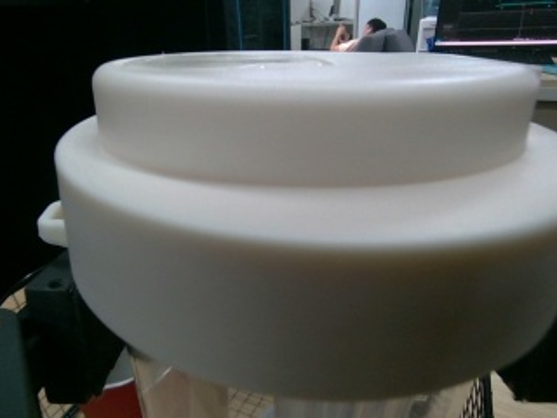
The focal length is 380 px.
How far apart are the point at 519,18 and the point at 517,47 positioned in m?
0.12

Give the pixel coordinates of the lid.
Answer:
(326,201)

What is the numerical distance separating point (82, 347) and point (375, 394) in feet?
0.18

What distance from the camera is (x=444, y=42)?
1925 mm

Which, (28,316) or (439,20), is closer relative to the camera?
(28,316)

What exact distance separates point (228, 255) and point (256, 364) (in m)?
0.02

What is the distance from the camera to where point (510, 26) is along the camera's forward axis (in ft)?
5.83

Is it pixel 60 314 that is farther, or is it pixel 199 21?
pixel 199 21

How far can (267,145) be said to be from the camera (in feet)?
0.15

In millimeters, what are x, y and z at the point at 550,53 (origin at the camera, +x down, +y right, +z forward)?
(-689, 1199, 1726)

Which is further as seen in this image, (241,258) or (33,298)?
(33,298)

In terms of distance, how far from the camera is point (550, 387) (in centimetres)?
7.6

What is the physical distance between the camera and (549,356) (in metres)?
0.07

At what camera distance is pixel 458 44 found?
6.221ft

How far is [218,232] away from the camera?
4.3 cm

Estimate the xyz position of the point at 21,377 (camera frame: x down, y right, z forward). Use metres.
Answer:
(0.024, -0.037, 0.052)

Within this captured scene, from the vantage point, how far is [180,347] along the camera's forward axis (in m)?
0.05
